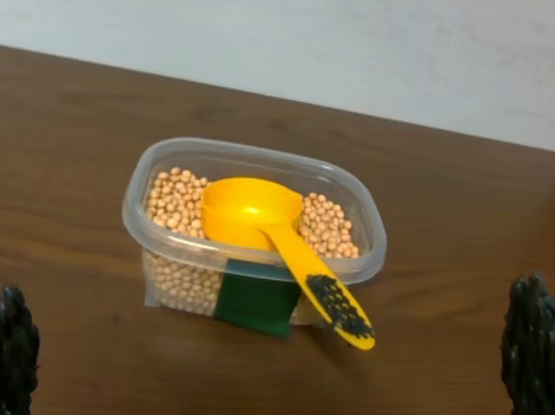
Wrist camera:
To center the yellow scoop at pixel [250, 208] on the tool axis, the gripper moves 0.7 centimetres to the left and 7.9 centimetres down.
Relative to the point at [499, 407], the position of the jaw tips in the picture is higher.
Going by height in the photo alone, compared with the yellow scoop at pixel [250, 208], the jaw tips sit lower.
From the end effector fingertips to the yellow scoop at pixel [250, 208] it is 21.2 centimetres.
